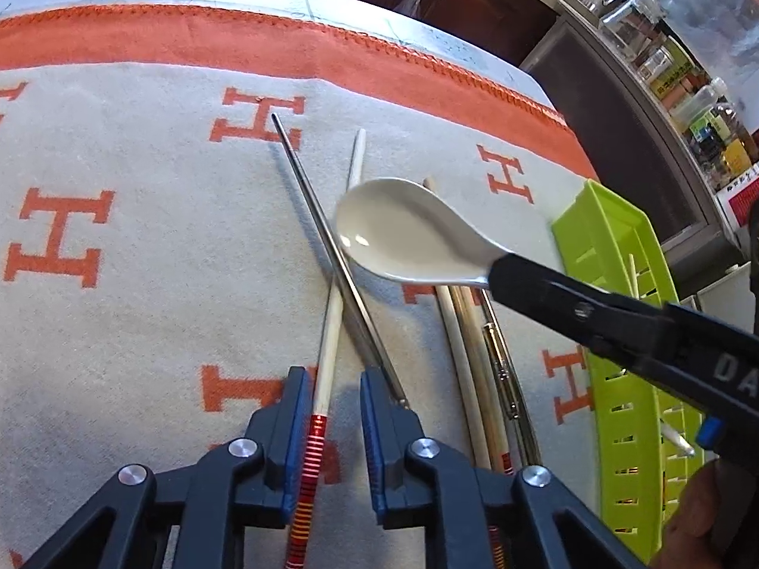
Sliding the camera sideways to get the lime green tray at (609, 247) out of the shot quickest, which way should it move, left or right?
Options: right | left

left

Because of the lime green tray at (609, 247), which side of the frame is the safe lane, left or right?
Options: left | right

left

